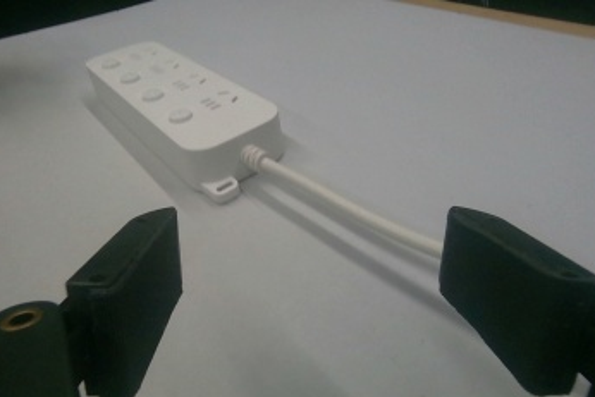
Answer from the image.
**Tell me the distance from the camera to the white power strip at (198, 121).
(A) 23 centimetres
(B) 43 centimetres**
A

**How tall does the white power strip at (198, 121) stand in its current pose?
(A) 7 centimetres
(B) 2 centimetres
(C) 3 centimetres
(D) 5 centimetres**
C

